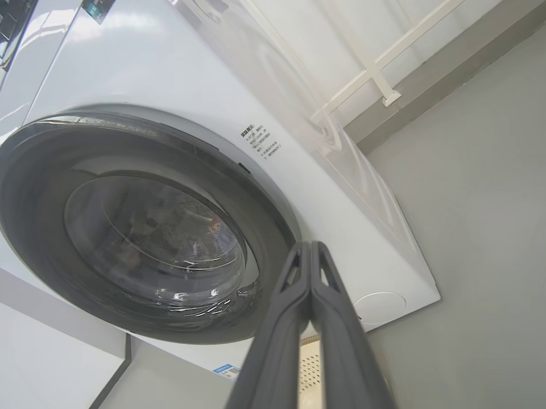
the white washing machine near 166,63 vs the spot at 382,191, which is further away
spot at 382,191
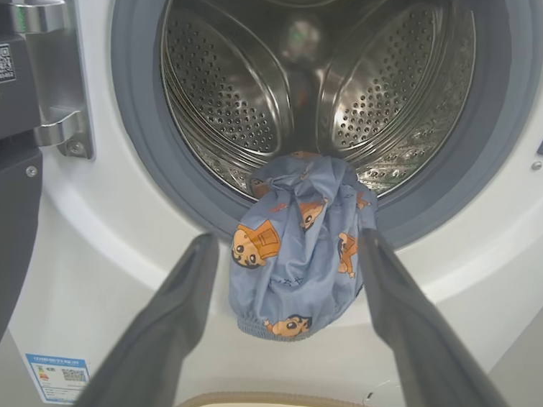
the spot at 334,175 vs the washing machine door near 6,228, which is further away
spot at 334,175
